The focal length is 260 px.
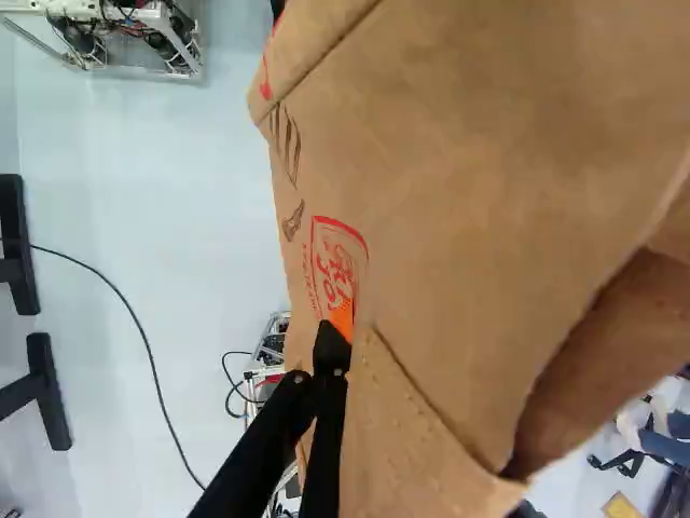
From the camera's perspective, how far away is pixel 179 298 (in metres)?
1.187

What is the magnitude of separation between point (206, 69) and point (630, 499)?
3.885 m

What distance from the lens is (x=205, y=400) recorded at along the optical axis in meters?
1.286

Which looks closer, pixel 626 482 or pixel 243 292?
pixel 243 292

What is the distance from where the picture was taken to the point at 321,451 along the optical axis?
9.4cm

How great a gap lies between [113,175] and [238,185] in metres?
0.504

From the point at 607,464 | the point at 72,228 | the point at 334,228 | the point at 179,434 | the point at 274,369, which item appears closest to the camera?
the point at 334,228

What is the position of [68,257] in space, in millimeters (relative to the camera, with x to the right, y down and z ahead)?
(-1241, -52, 1081)

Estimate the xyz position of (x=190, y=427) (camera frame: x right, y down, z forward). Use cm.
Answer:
(-84.1, 80.6, 129.6)

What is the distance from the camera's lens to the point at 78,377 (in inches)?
45.89

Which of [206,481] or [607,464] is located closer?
[206,481]

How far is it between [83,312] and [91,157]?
26.59 inches

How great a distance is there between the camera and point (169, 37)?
74.0 cm

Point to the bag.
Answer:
(486, 194)

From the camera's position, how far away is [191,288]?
3.899ft

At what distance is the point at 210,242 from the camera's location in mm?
1170

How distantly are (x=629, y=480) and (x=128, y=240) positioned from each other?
3615mm

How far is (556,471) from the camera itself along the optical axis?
1.691 m
